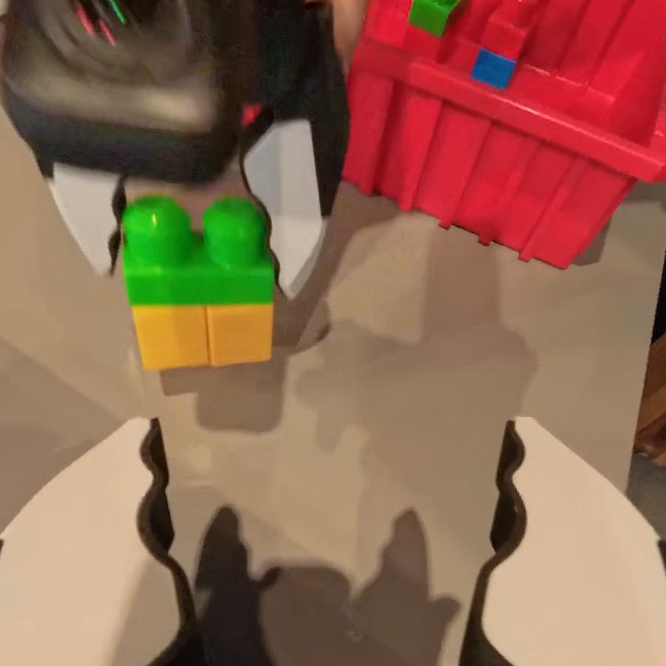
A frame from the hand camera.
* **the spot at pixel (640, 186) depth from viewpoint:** 495 mm
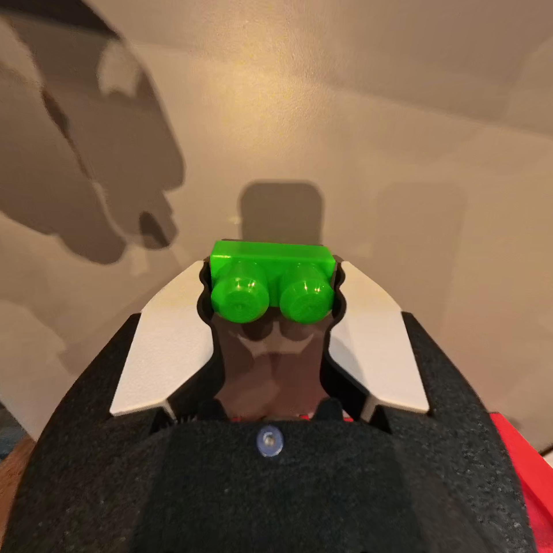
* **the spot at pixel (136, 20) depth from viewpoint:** 98 mm
